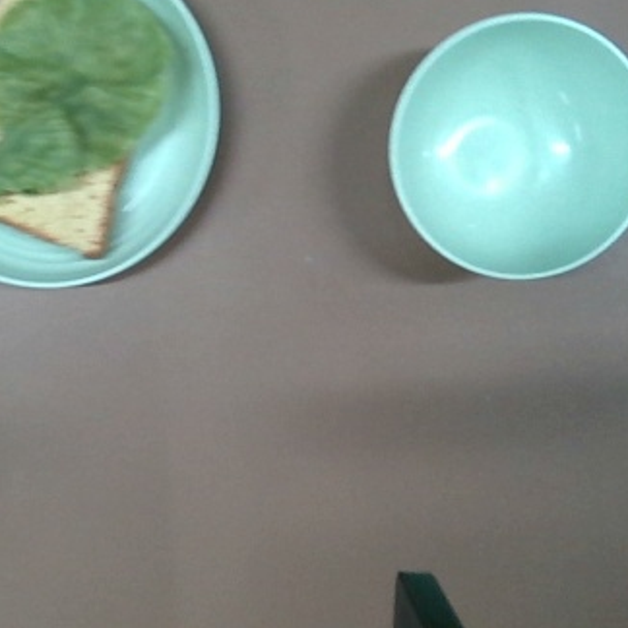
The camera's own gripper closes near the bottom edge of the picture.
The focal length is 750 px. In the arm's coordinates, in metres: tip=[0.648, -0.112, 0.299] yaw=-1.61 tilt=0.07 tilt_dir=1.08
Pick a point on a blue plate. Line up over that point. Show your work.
Blue plate: pixel (165, 179)
Spot straight below the gripper: (234, 400)
Error right in the picture ≈ -0.037 m
Error up in the picture ≈ 0.134 m
Picture right, in the arm's axes = (cos(yaw), sin(yaw)) = (cos(-1.61), sin(-1.61)) = (-0.039, -0.999)
Picture up, in the arm's axes = (-sin(yaw), cos(yaw)) = (0.999, -0.039)
Move = error right × picture right + error up × picture up = -0.037 × (-0.039, -0.999) + 0.134 × (0.999, -0.039) = (0.135, 0.032) m
New position = tip + move = (0.648, -0.112) + (0.135, 0.032) = (0.783, -0.080) m
Distance to move = √(0.135² + 0.032²) = 0.139 m
Lined up to begin with (within 0.02 m)? 0.139 ≥ 0.02, so no
